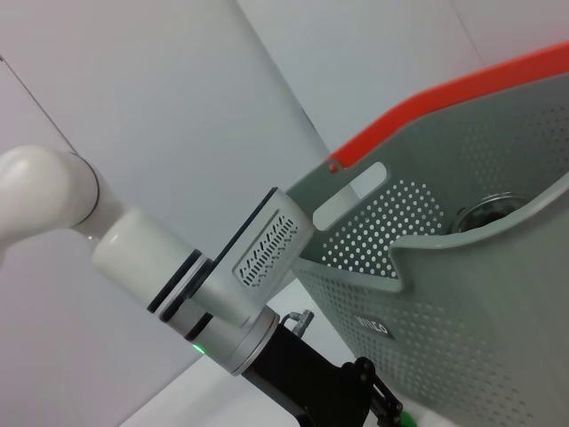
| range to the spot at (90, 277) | 77.4 centimeters. |
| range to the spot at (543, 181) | 53.2 centimeters. |
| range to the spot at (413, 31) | 62.4 centimeters. |
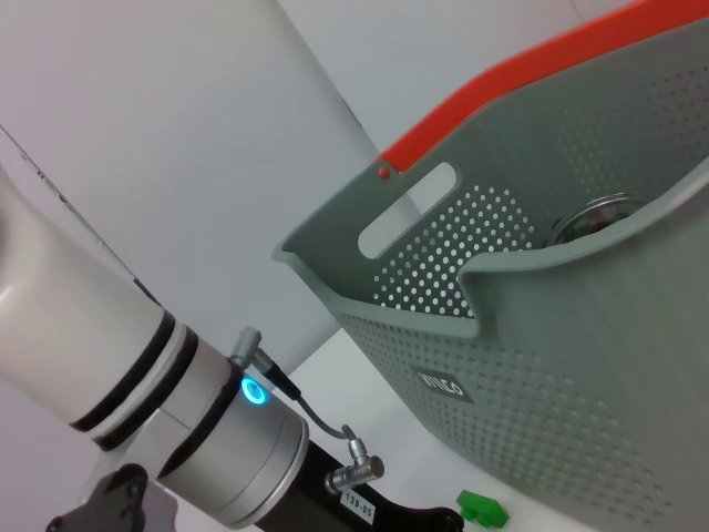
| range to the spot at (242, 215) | 80.1 centimeters. |
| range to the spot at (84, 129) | 72.7 centimeters. |
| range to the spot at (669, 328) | 22.5 centimeters. |
